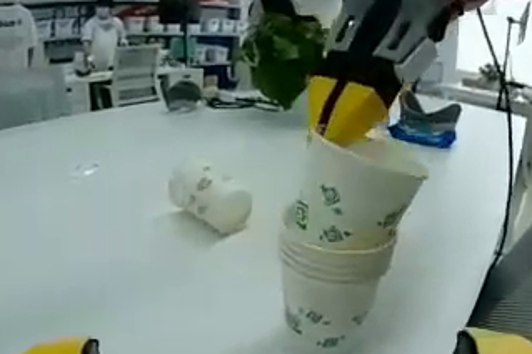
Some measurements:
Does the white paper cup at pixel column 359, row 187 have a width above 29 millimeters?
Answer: yes
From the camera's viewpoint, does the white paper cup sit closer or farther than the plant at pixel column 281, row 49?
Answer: closer
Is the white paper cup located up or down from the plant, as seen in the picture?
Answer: down
